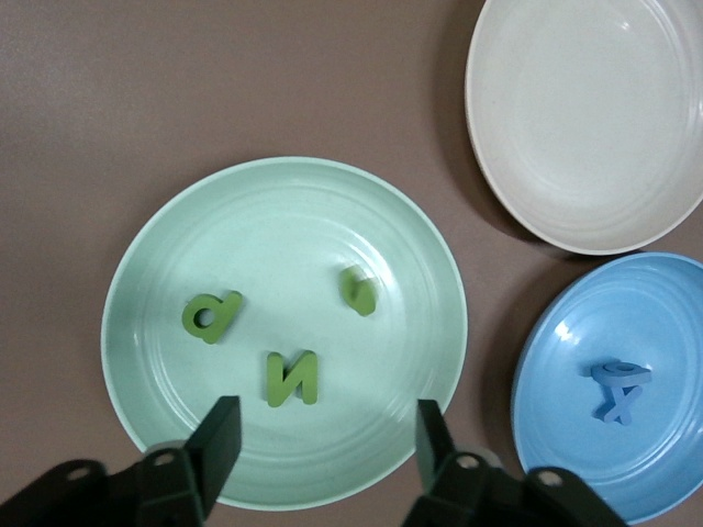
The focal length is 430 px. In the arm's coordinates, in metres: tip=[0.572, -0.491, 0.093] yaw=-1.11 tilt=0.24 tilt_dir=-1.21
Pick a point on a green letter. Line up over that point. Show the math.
Green letter: at (281, 383)
Where the gripper would land: (302, 360)
Error right in the image: about -0.012 m
Error up in the image: about -0.014 m
Image right, in the arm's axes = (cos(yaw), sin(yaw)) = (cos(-1.11), sin(-1.11)) = (0.445, -0.896)
Image up, in the arm's axes = (-sin(yaw), cos(yaw)) = (0.896, 0.445)
Move = error right * image right + error up * image up = -0.012 * (0.445, -0.896) + (-0.014) * (0.896, 0.445) = (-0.018, 0.005) m
Target = tip + move = (0.572, -0.491) + (-0.018, 0.005) = (0.554, -0.486) m
Length of the move = sqrt((-0.018)^2 + 0.005^2) = 0.019 m
Already lined up (within 0.02 m)? 0.019 < 0.02, so yes
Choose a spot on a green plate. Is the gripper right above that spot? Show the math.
Green plate: at (269, 230)
Where the gripper would land: (302, 360)
Error right in the image: about -0.015 m
Error up in the image: about 0.076 m
Image right, in the arm's axes = (cos(yaw), sin(yaw)) = (cos(-1.11), sin(-1.11)) = (0.445, -0.896)
Image up, in the arm's axes = (-sin(yaw), cos(yaw)) = (0.896, 0.445)
Move = error right * image right + error up * image up = -0.015 * (0.445, -0.896) + 0.076 * (0.896, 0.445) = (0.061, 0.047) m
Target = tip + move = (0.572, -0.491) + (0.061, 0.047) = (0.633, -0.444) m
Length of the move = sqrt(0.061^2 + 0.047^2) = 0.077 m
Lined up (within 0.02 m)? 0.077 >= 0.02, so no
